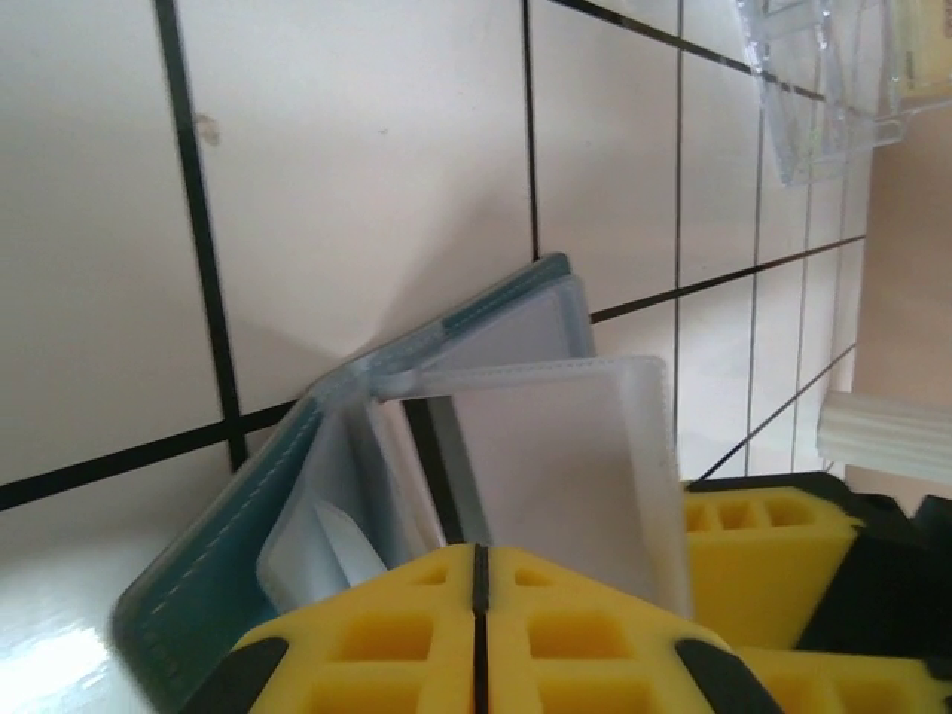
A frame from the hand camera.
The TCP must translate sideways to align with the soft teal leather-like card holder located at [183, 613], by 5.3cm left.
From the lens, the soft teal leather-like card holder is about 10.3cm away.
In the eye-in-hand camera, the up/down gap between the gripper's aim and the soft teal leather-like card holder is 1.4cm down.
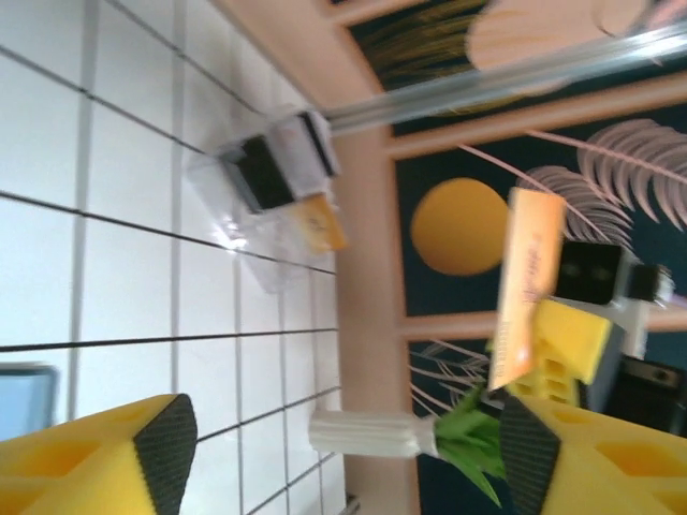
The TCP must translate sideways to align with the yellow-orange card located at [538, 214], by 8.4cm right.
From the lens, the yellow-orange card located at [538, 214] is about 18.5cm away.
In the eye-in-hand camera, the up/down gap between the gripper's aim and the yellow-orange card located at [538, 214] is 0.8cm up.
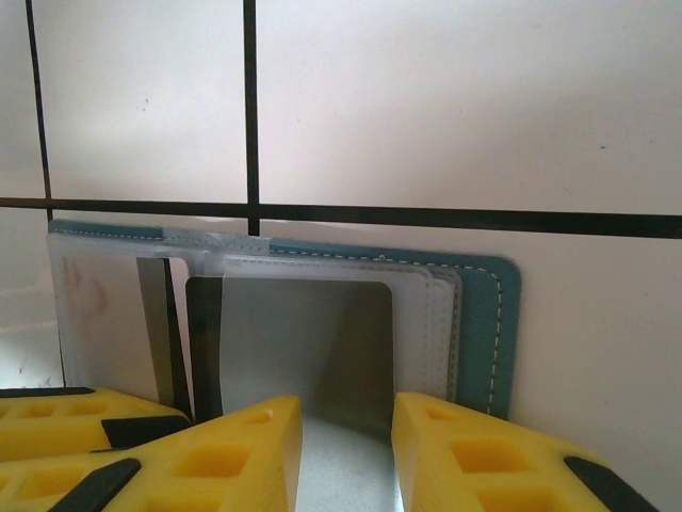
The TCP must translate sideways to align with the grey card located at [313, 340], by 0.8cm left.
From the lens, the grey card located at [313, 340] is about 10.0cm away.
In the eye-in-hand camera, the up/down gap between the gripper's aim and the grey card located at [313, 340] is 1.1cm up.
